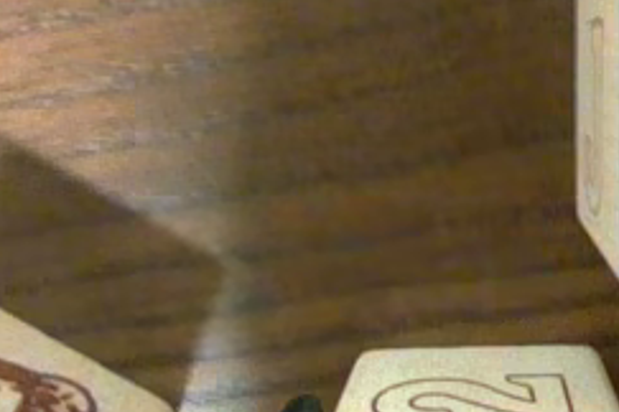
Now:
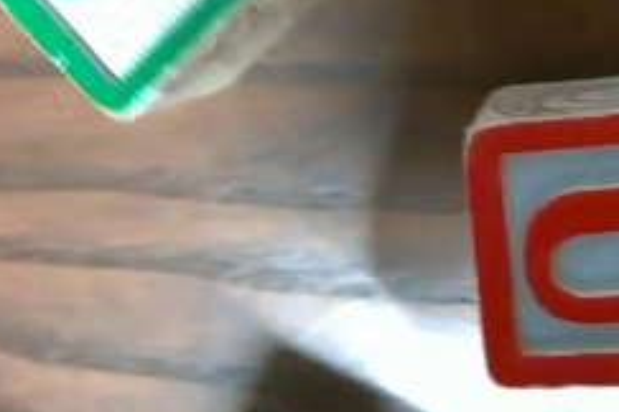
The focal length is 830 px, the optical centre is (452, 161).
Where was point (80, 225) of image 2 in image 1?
out of view
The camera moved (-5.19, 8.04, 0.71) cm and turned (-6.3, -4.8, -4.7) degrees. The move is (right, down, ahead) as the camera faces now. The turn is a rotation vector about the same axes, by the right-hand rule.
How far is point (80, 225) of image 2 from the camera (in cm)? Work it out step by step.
In image 1: out of view, so can't triangulate
Estimated depth ≈ 12.6 cm
